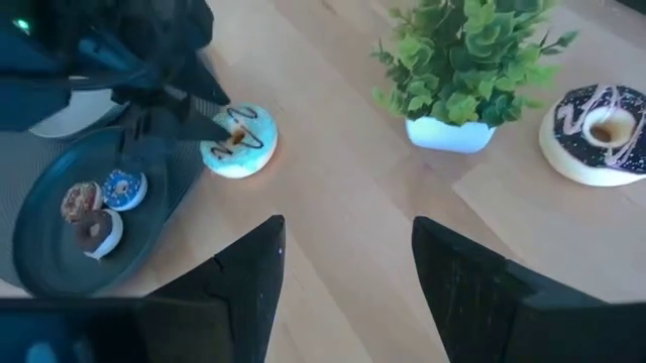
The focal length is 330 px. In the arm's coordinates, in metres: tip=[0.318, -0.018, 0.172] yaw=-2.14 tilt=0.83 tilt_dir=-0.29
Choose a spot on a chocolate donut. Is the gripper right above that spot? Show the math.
Chocolate donut: pixel (99, 226)
Spot straight below the gripper: (399, 290)
Gap right in the image ≈ -0.291 m
Gap up in the image ≈ 0.067 m
Image right, in the arm's axes = (cos(yaw), sin(yaw)) = (cos(-2.14), sin(-2.14)) = (-0.539, -0.842)
Image up, in the arm's axes = (-sin(yaw), cos(yaw)) = (0.842, -0.539)
Move = gap right · image right + gap up · image up = -0.291 · (-0.539, -0.842) + 0.067 · (0.842, -0.539) = (0.213, 0.209) m
Goal = tip + move = (0.318, -0.018) + (0.213, 0.209) = (0.531, 0.191) m
Distance to move = √(0.213² + 0.209²) = 0.298 m
Lined up (within 0.02 m)? 0.298 ≥ 0.02, so no
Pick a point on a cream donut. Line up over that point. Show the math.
Cream donut: pixel (590, 135)
Spot straight below the gripper: (399, 290)
Gap right in the image ≈ 0.155 m
Gap up in the image ≈ 0.106 m
Image right, in the arm's axes = (cos(yaw), sin(yaw)) = (cos(-2.14), sin(-2.14)) = (-0.539, -0.842)
Image up, in the arm's axes = (-sin(yaw), cos(yaw)) = (0.842, -0.539)
Move = gap right · image right + gap up · image up = 0.155 · (-0.539, -0.842) + 0.106 · (0.842, -0.539) = (0.006, -0.188) m
Goal = tip + move = (0.318, -0.018) + (0.006, -0.188) = (0.324, -0.206) m
Distance to move = √(0.006² + (-0.188)²) = 0.188 m
Lined up before moving (within 0.02 m)? 0.188 ≥ 0.02, so no
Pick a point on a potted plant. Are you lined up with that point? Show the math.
Potted plant: pixel (460, 62)
Spot straight below the gripper: (399, 290)
Gap right in the image ≈ 0.057 m
Gap up in the image ≈ 0.118 m
Image right, in the arm's axes = (cos(yaw), sin(yaw)) = (cos(-2.14), sin(-2.14)) = (-0.539, -0.842)
Image up, in the arm's axes = (-sin(yaw), cos(yaw)) = (0.842, -0.539)
Move = gap right · image right + gap up · image up = 0.057 · (-0.539, -0.842) + 0.118 · (0.842, -0.539) = (0.069, -0.112) m
Goal = tip + move = (0.318, -0.018) + (0.069, -0.112) = (0.387, -0.130) m
Distance to move = √(0.069² + (-0.112)²) = 0.132 m
Lined up (within 0.02 m)? 0.132 ≥ 0.02, so no
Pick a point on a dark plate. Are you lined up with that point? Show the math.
Dark plate: pixel (59, 273)
Spot straight below the gripper: (399, 290)
Gap right in the image ≈ -0.345 m
Gap up in the image ≈ 0.024 m
Image right, in the arm's axes = (cos(yaw), sin(yaw)) = (cos(-2.14), sin(-2.14)) = (-0.539, -0.842)
Image up, in the arm's axes = (-sin(yaw), cos(yaw)) = (0.842, -0.539)
Move = gap right · image right + gap up · image up = -0.345 · (-0.539, -0.842) + 0.024 · (0.842, -0.539) = (0.206, 0.278) m
Goal = tip + move = (0.318, -0.018) + (0.206, 0.278) = (0.524, 0.260) m
Distance to move = √(0.206² + 0.278²) = 0.346 m
Lined up (within 0.02 m)? 0.346 ≥ 0.02, so no
